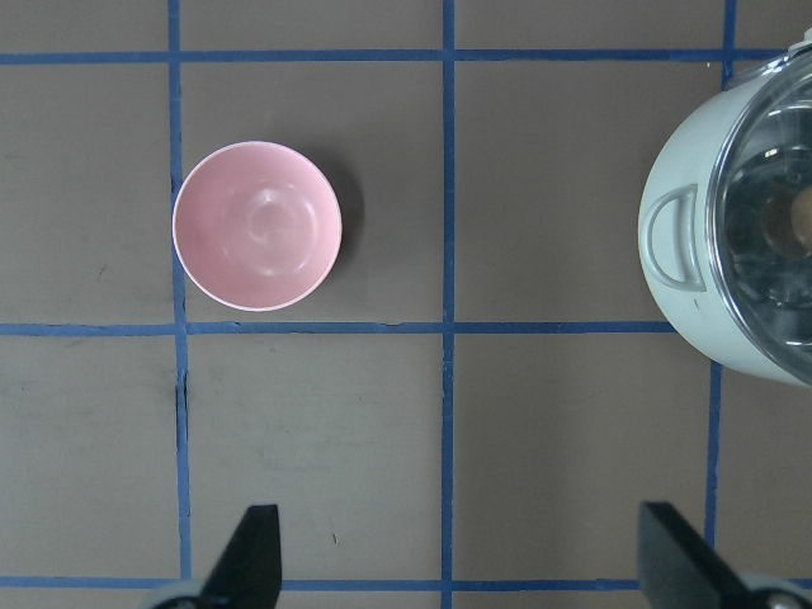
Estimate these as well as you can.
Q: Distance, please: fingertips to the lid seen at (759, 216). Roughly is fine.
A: ~44 centimeters.
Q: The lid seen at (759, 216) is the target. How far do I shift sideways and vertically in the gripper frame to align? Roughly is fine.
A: Right by 27 centimeters / up by 10 centimeters.
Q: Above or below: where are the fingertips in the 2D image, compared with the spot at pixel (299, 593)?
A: Above.
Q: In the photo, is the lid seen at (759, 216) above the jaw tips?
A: Yes.
